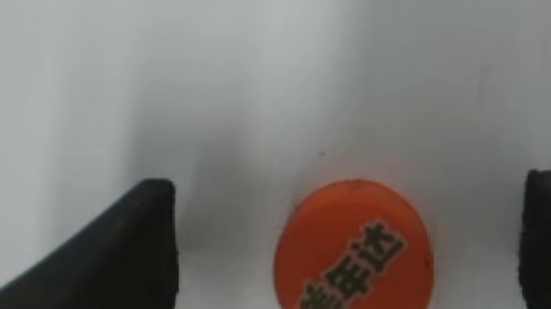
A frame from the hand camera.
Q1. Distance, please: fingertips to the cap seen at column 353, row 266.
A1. 1.3 centimeters

